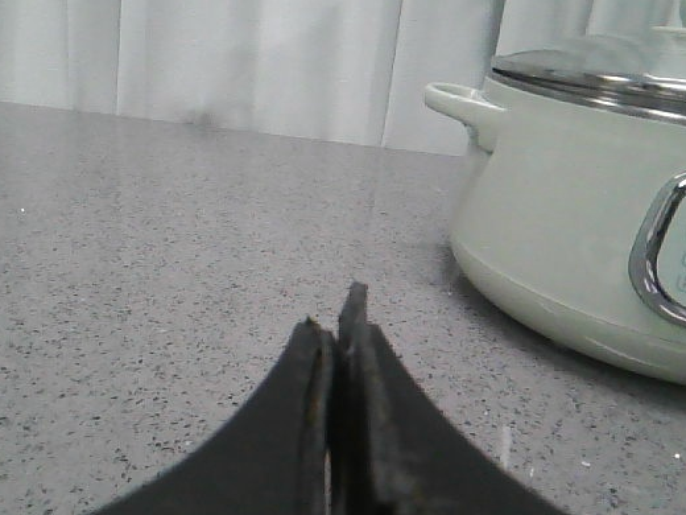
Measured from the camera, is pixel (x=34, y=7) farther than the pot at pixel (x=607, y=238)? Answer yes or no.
yes
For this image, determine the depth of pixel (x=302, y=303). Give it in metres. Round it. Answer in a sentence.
Pixel (x=302, y=303) sits 0.37 metres from the camera.
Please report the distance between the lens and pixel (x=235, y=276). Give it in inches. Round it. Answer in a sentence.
Pixel (x=235, y=276) sits 15 inches from the camera.
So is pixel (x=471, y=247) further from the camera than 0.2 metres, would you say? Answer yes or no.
yes
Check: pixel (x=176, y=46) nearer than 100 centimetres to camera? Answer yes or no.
yes
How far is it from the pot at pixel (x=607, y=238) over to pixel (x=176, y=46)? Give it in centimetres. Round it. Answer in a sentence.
The estimated distance from pixel (x=176, y=46) to the pot at pixel (x=607, y=238) is 58 centimetres.
